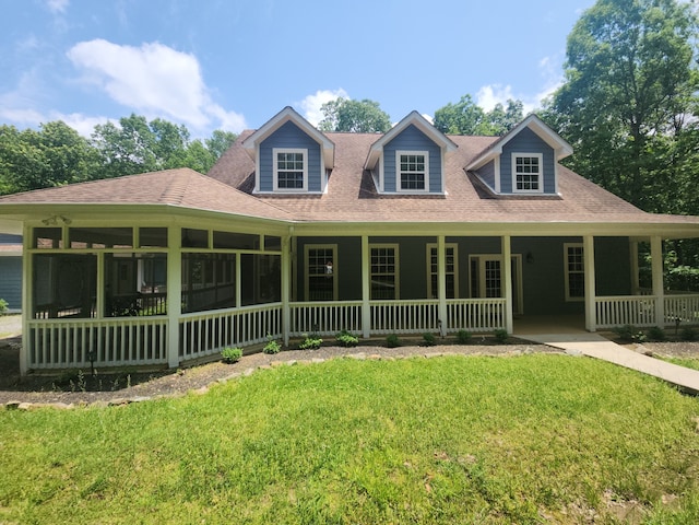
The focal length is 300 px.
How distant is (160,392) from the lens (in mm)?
4867

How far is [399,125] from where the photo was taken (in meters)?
10.0

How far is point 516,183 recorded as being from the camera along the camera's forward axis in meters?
10.5

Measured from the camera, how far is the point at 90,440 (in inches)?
137

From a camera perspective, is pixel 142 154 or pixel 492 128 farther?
pixel 142 154

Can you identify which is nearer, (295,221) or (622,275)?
(295,221)

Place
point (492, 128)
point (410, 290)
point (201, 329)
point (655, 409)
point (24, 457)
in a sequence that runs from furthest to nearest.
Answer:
1. point (492, 128)
2. point (410, 290)
3. point (201, 329)
4. point (655, 409)
5. point (24, 457)

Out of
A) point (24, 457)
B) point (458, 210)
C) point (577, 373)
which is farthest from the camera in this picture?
point (458, 210)

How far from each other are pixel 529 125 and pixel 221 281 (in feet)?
38.4

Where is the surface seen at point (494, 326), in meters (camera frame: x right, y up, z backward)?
(4.11, -1.81, -8.48)

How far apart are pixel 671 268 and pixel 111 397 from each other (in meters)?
25.1

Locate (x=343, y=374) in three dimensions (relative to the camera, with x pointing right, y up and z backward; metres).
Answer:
(-0.11, -2.05, -5.47)

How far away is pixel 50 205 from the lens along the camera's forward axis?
513 cm

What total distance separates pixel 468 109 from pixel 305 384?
29385 mm

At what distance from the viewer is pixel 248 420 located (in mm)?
3875

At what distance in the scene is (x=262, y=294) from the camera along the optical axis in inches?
327

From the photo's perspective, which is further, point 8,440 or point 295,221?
point 295,221

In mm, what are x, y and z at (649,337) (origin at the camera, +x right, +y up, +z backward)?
(7904, -1972, -7879)

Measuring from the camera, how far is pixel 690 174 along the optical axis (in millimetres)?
14445

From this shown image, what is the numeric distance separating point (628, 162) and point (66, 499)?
22.9 metres

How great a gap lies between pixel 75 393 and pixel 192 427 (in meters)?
2.70

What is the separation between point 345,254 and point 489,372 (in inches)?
246

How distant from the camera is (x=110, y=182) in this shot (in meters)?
6.74
